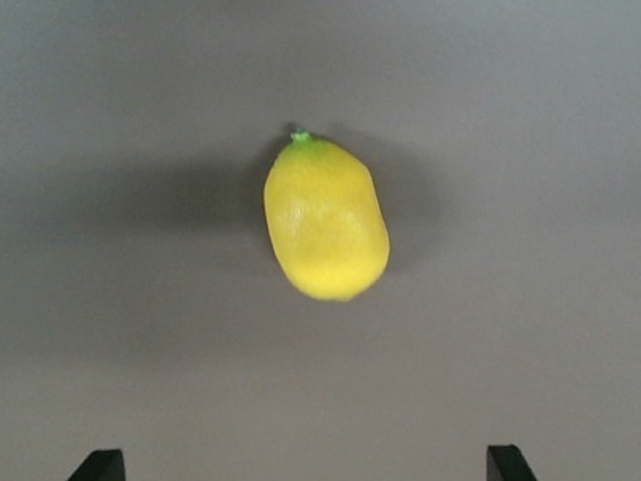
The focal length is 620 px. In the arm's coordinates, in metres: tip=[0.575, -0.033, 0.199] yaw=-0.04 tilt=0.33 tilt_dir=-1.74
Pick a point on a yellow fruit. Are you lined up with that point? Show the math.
Yellow fruit: pixel (324, 219)
Where the gripper would land: (334, 226)
Gap right in the picture: about -0.005 m
Gap up in the picture: about 0.003 m
Picture right, in the arm's axes = (cos(yaw), sin(yaw)) = (cos(-0.04), sin(-0.04)) = (0.999, -0.040)
Picture up, in the arm's axes = (-sin(yaw), cos(yaw)) = (0.040, 0.999)
Move = gap right * picture right + gap up * picture up = -0.005 * (0.999, -0.040) + 0.003 * (0.040, 0.999) = (-0.005, 0.003) m
Goal = tip + move = (0.575, -0.033) + (-0.005, 0.003) = (0.570, -0.030) m
Distance to move = sqrt((-0.005)^2 + 0.003^2) = 0.006 m
Lined up (within 0.02 m)? 0.006 < 0.02, so yes
